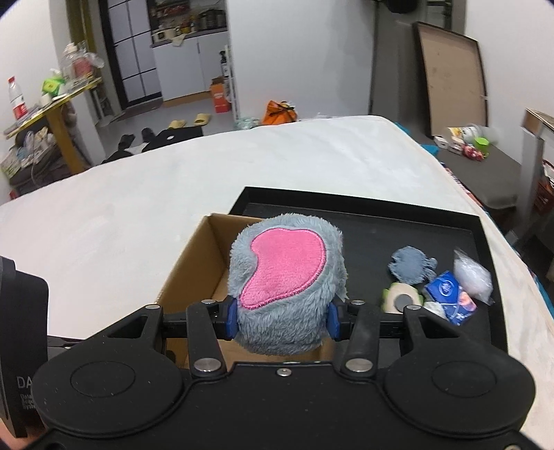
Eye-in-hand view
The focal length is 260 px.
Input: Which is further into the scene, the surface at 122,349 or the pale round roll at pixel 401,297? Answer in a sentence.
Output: Seen from the camera, of the surface at 122,349 and the pale round roll at pixel 401,297 the further one is the pale round roll at pixel 401,297.
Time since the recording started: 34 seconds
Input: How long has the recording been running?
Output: 34 seconds
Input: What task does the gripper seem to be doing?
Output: It seems to be moving a fuzzy grey and pink object into or out of a cardboard box.
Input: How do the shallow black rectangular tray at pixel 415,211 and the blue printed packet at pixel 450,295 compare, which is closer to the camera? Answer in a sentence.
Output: Between the blue printed packet at pixel 450,295 and the shallow black rectangular tray at pixel 415,211, the nearer to the camera turns out to be the blue printed packet.
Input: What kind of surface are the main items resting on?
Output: A white tabletop
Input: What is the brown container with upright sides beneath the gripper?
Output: Box
